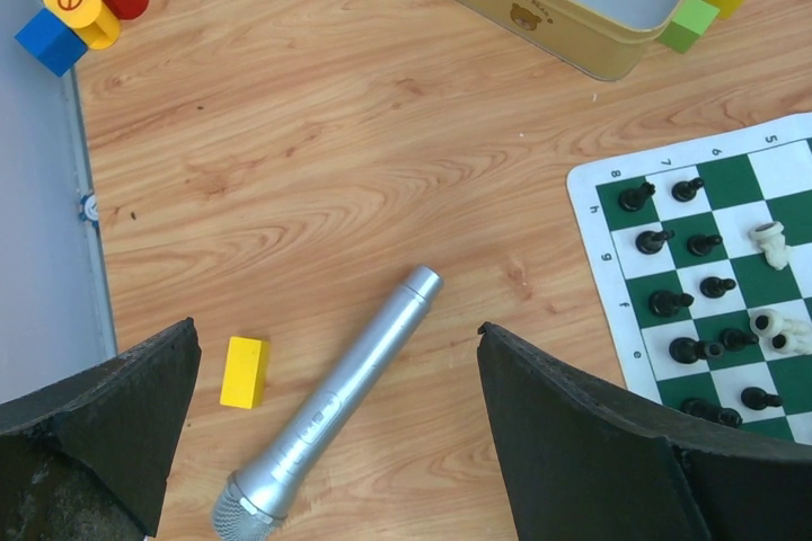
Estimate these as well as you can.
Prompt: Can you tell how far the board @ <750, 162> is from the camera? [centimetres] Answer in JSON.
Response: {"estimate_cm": 35.7}

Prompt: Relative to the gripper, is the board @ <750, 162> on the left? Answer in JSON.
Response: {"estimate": false}

